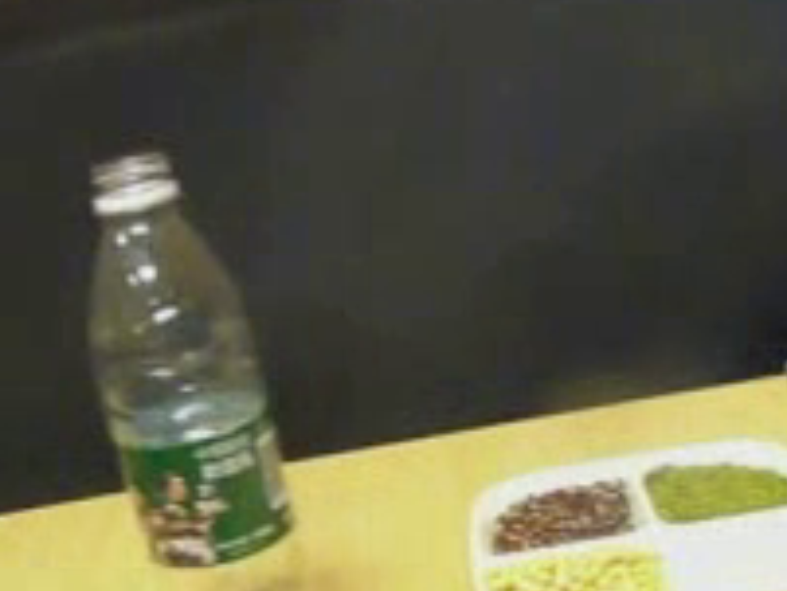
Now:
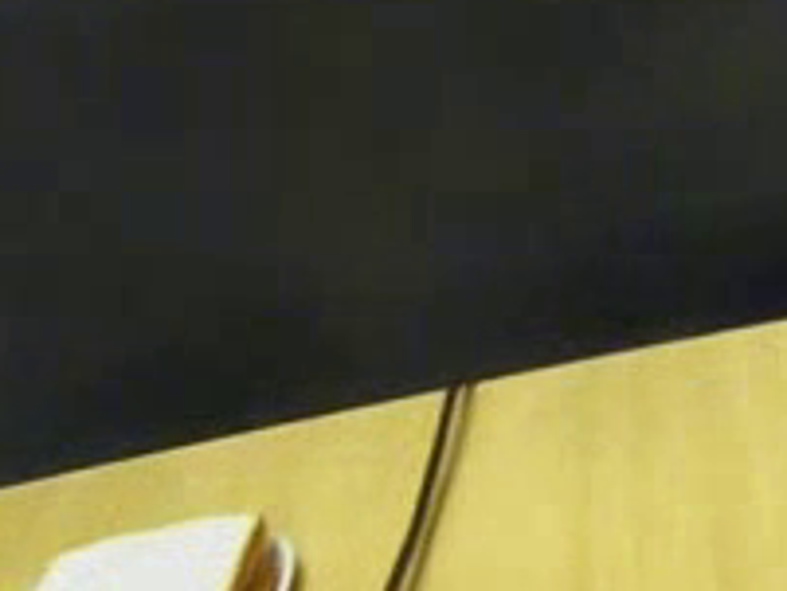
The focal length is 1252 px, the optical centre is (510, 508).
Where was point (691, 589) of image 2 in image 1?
out of view
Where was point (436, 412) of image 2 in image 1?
out of view
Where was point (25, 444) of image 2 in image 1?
out of view
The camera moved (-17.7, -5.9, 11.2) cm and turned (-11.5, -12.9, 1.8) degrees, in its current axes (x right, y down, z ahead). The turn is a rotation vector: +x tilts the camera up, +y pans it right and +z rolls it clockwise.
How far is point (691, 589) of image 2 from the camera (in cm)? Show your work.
In image 1: out of view, so can't triangulate
Depth ~ 47.0 cm
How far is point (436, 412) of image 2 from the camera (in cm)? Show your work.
In image 1: out of view, so can't triangulate
Depth ~ 64.9 cm
